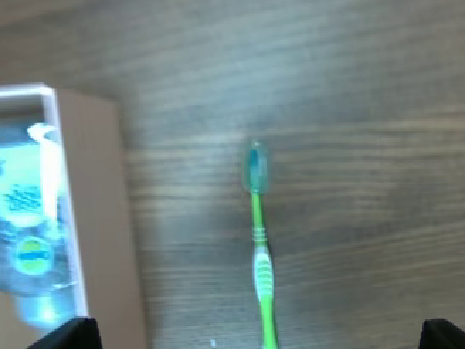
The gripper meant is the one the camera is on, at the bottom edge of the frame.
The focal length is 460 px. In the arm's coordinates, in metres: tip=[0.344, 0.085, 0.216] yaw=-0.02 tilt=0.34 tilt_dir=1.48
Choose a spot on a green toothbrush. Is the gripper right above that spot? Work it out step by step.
Green toothbrush: at (257, 156)
Going straight down, the gripper lands at: (244, 196)
Offset right in the image ≈ 0.008 m
Offset up in the image ≈ 0.028 m
Image right, in the arm's axes = (cos(yaw), sin(yaw)) = (cos(-0.02), sin(-0.02)) = (1.000, -0.020)
Image up, in the arm's axes = (-sin(yaw), cos(yaw)) = (0.020, 1.000)
Move = offset right × image right + offset up × image up = 0.008 × (1.000, -0.020) + 0.028 × (0.020, 1.000) = (0.009, 0.028) m
Target = tip + move = (0.344, 0.085) + (0.009, 0.028) = (0.353, 0.113) m
Length of the move = √(0.009² + 0.028²) = 0.029 m
Lined up (within 0.02 m)? 0.029 ≥ 0.02, so no
